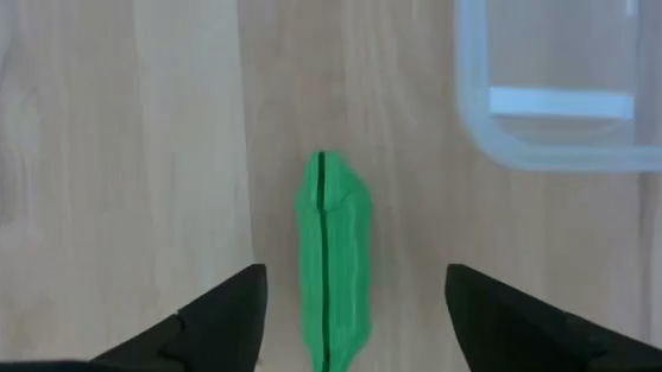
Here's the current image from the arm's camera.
Pick the green pod as your reference: is the container located at (579, 69) to the left or to the right in the frame? Answer: right
Which way in the image, up or down, should the robot move the container located at (579, 69) to put it at the green pod? Answer: down
Would the fingertips end up short of the container located at (579, 69) if the gripper moved forward exactly 59 millimetres? Answer: Yes
Assess: does a 80 millimetres forward motion of the gripper take the fingertips past the green pod? Answer: Yes
